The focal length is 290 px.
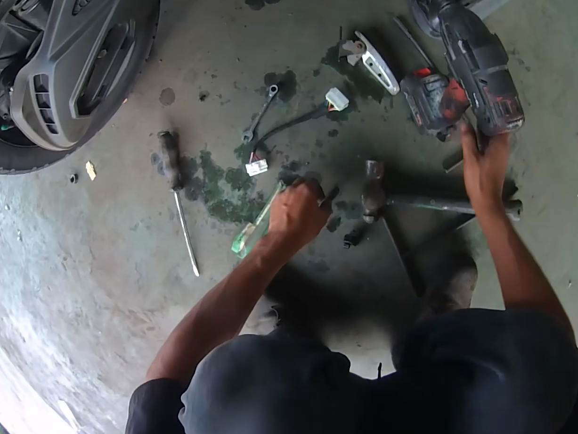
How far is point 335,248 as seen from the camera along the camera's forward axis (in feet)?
1.807

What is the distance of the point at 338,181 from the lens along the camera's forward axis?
530 millimetres

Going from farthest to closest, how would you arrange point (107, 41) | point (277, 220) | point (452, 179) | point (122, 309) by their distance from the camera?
point (122, 309) → point (452, 179) → point (277, 220) → point (107, 41)

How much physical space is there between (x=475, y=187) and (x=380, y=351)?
0.421 meters

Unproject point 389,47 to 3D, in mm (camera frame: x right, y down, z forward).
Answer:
(193, -320, 458)

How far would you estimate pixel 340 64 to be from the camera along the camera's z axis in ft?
1.590

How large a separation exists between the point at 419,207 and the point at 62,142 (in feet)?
1.944

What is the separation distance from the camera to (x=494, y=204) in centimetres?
31.1

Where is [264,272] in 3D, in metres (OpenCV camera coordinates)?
(-0.033, 0.075, 0.384)

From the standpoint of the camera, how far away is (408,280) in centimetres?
53.1

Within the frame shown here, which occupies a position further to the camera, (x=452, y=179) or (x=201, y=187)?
(x=201, y=187)

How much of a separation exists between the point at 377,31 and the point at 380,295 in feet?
1.720

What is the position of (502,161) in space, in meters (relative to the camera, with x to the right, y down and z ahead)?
(0.288, -0.072, 0.307)

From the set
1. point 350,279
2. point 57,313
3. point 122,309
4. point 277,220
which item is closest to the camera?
point 277,220

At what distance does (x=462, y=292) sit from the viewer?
475 mm

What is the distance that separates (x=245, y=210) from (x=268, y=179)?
0.077m

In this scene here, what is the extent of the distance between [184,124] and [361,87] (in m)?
0.360

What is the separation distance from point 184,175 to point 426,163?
0.478 m

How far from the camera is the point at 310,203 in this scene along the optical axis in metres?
0.426

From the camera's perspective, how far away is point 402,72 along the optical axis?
0.457 m

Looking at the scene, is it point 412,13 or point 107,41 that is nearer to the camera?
point 107,41

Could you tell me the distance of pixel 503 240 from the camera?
298 mm

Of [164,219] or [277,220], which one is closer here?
[277,220]
